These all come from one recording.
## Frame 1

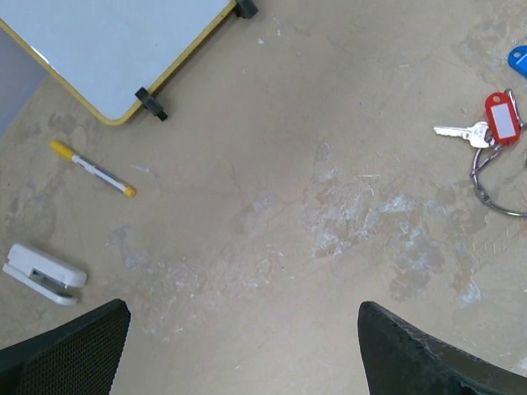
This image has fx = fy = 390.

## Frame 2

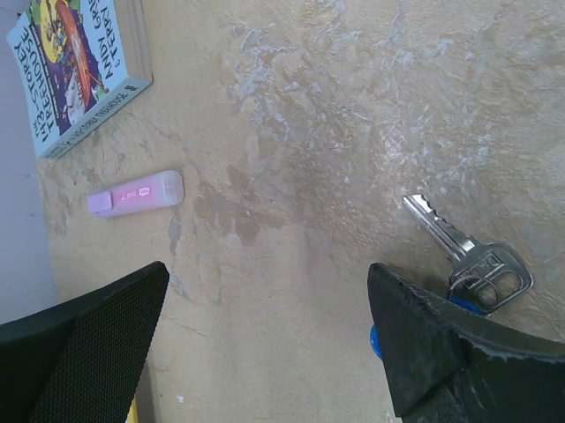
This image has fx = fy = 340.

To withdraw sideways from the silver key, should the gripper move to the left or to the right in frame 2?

left

